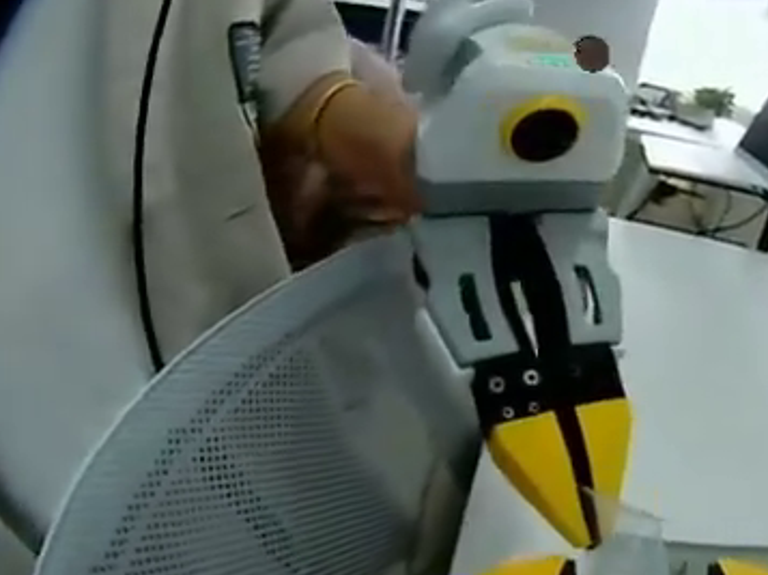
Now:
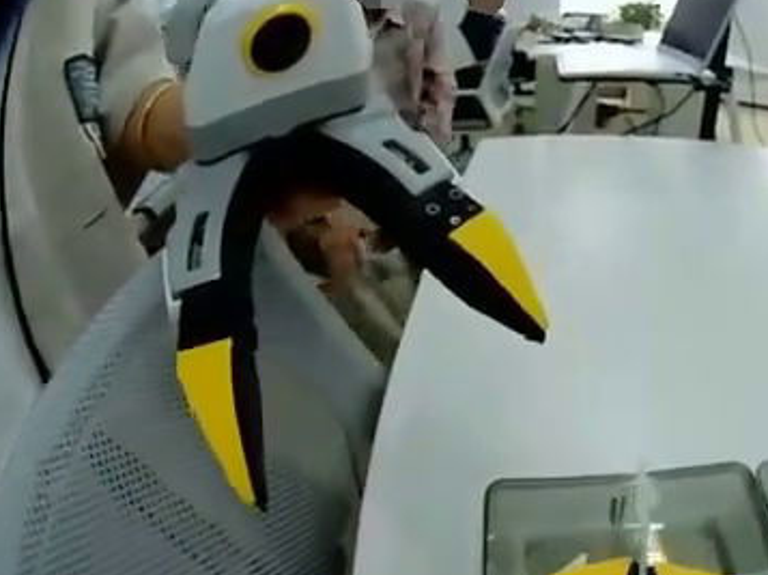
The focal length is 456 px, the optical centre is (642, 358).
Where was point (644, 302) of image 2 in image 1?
[707, 403]
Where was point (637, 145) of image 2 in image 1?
[706, 247]
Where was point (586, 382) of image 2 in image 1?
[657, 463]
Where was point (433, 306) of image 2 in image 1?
hidden
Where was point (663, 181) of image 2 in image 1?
[728, 290]
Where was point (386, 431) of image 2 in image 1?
[481, 471]
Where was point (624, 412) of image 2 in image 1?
[686, 494]
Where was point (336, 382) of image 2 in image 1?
[444, 418]
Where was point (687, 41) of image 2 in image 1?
[765, 153]
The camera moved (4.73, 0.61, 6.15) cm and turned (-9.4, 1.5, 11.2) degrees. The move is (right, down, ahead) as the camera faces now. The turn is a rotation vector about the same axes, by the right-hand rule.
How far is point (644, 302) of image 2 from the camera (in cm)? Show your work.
Match in image 1: (707, 403)
Lens distortion: small
With the camera's turn undone = (707, 403) rotated by (9.4, -1.5, -11.2) degrees = (695, 316)
Parallax in x = 695 - 644 = 51 px
Pixels from centre = 695 - 642 = 53 px
Depth = (focal length × move right - pixels from centre × move ahead) / parallax = (456 × 4.73 - 53 × 6.15) / 51 = (2156.88 - 325.95) / 51 = 1830.93 / 51 = 35.9 cm
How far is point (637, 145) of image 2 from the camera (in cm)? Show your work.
Match in image 1: (706, 247)
Lens distortion: too large to triangulate
Estimated depth ≈ 64.3 cm
